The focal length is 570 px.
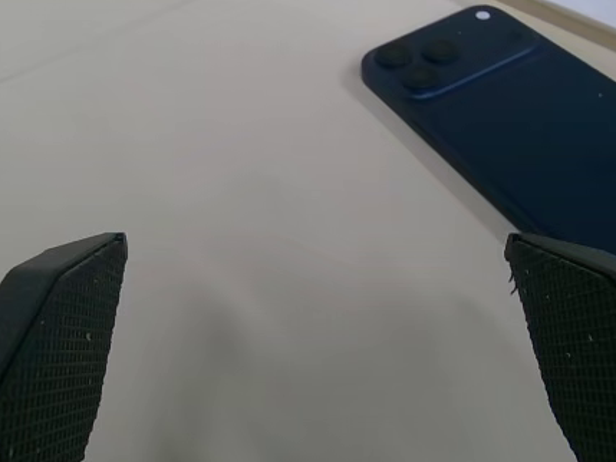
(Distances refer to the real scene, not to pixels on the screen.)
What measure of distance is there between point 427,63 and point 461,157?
0.174ft

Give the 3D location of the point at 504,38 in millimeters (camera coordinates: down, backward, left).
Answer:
(-83, -243, -84)

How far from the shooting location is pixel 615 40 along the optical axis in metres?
0.246

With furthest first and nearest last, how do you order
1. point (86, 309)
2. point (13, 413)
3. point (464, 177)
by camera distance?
point (464, 177) > point (86, 309) > point (13, 413)

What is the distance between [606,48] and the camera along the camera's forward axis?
9.60 inches

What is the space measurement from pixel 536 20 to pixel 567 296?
213mm

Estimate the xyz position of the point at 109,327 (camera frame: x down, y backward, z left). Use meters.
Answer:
(0.016, -0.093, 0.033)

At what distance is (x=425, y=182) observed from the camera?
8.21 inches

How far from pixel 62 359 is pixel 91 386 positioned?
1.3cm

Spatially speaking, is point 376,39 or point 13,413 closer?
point 13,413

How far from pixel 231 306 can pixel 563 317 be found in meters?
0.098

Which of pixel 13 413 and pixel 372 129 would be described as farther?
pixel 372 129

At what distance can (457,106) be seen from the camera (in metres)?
0.223

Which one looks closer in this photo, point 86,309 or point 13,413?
point 13,413

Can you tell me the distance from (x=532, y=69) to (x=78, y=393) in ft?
0.709

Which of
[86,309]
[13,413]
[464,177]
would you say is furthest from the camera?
[464,177]

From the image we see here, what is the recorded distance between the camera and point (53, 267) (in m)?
0.074

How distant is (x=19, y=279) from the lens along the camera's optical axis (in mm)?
72

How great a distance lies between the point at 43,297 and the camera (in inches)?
2.67

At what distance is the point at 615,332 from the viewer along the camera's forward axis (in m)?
0.075

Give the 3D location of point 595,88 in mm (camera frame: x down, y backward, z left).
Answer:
(-56, -222, -111)

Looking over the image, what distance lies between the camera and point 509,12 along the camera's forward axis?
0.871 feet
